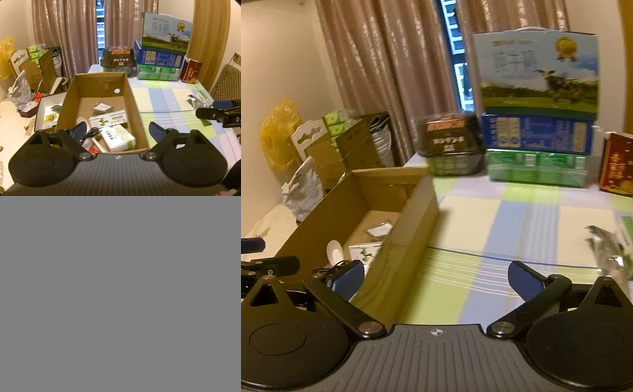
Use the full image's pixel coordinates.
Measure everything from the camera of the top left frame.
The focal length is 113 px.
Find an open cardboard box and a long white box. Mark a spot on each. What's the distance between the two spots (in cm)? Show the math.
Open cardboard box: pixel (132, 96), depth ≈ 34.2 cm
Long white box: pixel (108, 118), depth ≈ 36.9 cm
Difference in the image plane ≈ 10.5 cm
Depth difference = 36.9 - 34.2 = 2.7 cm
Distance = √(difference in the image plane² + depth difference²) = √(10.5² + 2.7²) = 10.8 cm
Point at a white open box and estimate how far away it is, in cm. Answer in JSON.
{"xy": [46, 111], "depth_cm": 77.5}
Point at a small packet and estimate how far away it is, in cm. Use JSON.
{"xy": [102, 108], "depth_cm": 41.5}
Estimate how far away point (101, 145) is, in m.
0.33
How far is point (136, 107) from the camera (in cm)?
30.0
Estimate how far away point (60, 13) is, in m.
1.05
